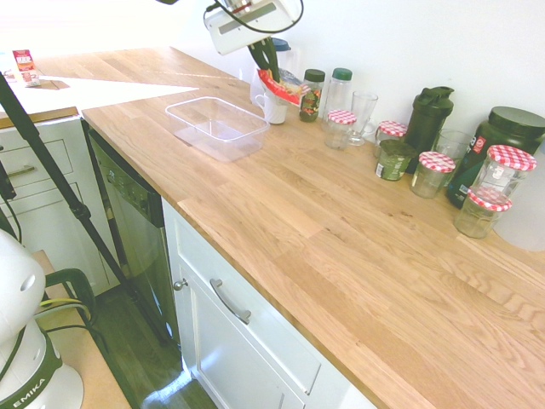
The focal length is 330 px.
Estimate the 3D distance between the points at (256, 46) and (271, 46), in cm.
3.0
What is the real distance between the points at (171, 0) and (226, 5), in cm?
10.8
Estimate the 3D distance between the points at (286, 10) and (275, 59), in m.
0.11
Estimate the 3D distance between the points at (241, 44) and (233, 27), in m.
0.04
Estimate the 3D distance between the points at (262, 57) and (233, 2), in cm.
12.0
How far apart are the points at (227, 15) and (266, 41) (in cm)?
9.0
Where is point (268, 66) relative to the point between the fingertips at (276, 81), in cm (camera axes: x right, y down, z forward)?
-1.7, -2.1, -2.9
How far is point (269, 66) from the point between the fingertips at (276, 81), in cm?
4.1
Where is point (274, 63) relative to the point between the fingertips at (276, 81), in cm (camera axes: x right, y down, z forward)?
-0.4, -2.7, -3.2
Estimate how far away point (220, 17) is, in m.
0.68
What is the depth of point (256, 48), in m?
0.70
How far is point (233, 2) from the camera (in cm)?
62.5
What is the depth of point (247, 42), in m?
0.69
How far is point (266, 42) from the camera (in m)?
0.69
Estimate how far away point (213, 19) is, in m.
0.69
